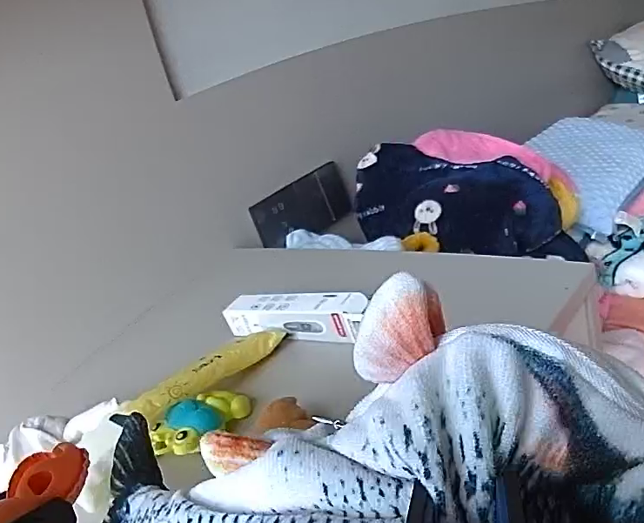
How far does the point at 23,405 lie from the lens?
54.4cm

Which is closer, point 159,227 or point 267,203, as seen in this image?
point 159,227

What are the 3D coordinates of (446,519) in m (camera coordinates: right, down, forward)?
(0.025, 0.055, 0.102)

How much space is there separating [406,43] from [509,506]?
973 millimetres

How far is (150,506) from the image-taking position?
152 mm

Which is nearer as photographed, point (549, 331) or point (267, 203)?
point (549, 331)

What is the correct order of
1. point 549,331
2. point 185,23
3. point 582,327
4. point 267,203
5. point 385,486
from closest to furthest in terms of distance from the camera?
point 385,486
point 549,331
point 582,327
point 185,23
point 267,203

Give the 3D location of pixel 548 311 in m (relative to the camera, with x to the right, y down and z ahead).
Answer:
(0.150, 0.031, 0.333)

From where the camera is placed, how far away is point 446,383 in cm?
12.2

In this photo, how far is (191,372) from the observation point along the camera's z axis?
0.372 meters

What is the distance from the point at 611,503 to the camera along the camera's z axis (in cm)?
9.5

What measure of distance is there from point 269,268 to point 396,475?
1.639 ft

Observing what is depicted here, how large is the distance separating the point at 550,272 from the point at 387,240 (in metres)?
0.258

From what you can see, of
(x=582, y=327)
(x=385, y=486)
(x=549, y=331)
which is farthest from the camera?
(x=582, y=327)

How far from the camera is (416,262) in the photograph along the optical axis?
0.471 m

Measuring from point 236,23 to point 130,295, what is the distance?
0.394m

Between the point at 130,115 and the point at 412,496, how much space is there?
2.064 feet

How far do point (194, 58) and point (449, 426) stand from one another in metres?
0.676

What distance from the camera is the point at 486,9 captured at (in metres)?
1.127

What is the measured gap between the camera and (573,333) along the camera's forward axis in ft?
1.125

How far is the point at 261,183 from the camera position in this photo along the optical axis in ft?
2.498

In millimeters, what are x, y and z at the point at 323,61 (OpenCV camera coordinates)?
(-13, -319, 817)

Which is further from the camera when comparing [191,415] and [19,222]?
[19,222]
